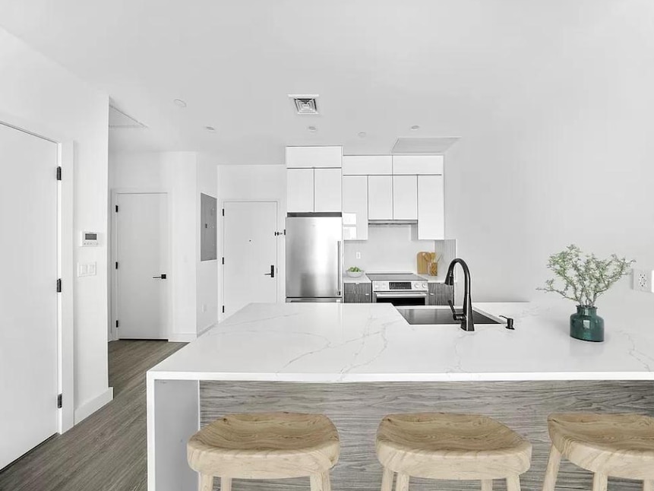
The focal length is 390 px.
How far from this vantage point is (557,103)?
8.09ft

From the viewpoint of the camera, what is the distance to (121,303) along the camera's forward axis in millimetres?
5228

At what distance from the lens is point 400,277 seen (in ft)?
15.5

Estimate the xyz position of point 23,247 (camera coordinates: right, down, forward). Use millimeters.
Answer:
(-1821, 11, 2440)

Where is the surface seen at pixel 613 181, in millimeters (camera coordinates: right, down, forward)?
(1447, -324, 1940)

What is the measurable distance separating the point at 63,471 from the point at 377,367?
2.11m

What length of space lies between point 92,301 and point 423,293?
312 cm

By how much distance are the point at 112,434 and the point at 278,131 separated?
294 cm

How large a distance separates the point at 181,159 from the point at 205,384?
4.08 m

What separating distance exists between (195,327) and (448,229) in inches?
134

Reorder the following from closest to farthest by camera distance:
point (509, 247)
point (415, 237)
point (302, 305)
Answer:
point (302, 305) < point (509, 247) < point (415, 237)

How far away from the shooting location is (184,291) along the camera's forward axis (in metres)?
5.13

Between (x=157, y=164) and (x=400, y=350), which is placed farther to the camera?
(x=157, y=164)

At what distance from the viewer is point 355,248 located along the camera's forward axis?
5.24m

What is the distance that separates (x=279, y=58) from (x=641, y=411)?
2.66 meters

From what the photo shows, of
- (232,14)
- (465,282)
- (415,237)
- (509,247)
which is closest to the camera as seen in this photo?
(465,282)

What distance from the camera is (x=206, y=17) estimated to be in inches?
84.5

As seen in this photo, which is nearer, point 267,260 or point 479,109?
point 479,109

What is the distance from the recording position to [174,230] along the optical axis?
5.15 metres

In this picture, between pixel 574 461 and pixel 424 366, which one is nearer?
pixel 574 461

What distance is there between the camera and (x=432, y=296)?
440 centimetres

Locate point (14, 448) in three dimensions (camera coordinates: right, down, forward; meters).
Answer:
(-1.81, 1.18, 2.36)

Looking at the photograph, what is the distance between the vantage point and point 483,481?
120cm
